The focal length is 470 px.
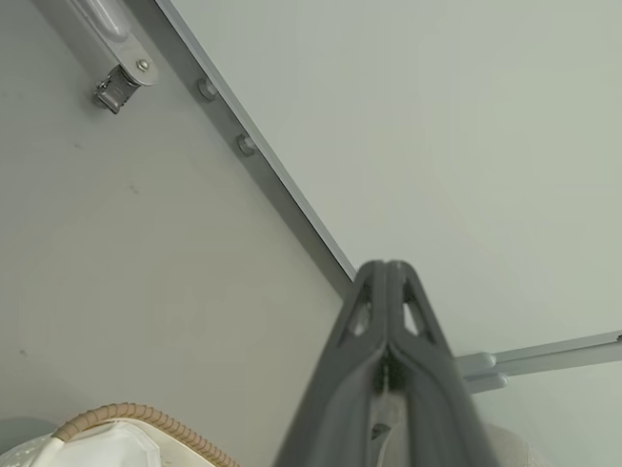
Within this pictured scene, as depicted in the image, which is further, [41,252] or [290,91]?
[290,91]

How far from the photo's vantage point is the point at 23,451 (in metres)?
0.336

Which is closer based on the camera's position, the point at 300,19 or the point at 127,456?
the point at 127,456

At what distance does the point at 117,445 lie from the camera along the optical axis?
1.206 ft

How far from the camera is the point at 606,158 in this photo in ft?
1.823

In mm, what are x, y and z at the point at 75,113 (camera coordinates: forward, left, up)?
(564, 264, 135)

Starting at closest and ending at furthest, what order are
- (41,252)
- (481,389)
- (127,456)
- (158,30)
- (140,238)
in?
(127,456), (41,252), (140,238), (158,30), (481,389)

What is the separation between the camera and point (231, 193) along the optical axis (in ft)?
2.362

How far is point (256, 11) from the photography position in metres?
0.598

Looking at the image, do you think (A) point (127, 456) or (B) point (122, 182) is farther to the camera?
(B) point (122, 182)

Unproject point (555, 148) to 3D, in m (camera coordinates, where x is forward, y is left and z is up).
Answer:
(0.571, -0.316, 0.111)

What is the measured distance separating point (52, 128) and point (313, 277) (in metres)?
0.437

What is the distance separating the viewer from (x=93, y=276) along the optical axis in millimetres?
520

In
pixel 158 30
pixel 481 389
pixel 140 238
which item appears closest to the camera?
pixel 140 238

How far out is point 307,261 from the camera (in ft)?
2.652

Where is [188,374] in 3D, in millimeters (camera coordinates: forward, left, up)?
(566, 143, -167)

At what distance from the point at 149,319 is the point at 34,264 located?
129mm

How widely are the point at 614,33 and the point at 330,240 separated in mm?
488

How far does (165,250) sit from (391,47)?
0.373 m

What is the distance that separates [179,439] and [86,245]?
0.811 feet

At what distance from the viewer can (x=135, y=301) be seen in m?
0.547

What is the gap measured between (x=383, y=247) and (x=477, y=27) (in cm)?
35.5

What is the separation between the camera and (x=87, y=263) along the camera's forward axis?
52.0 centimetres
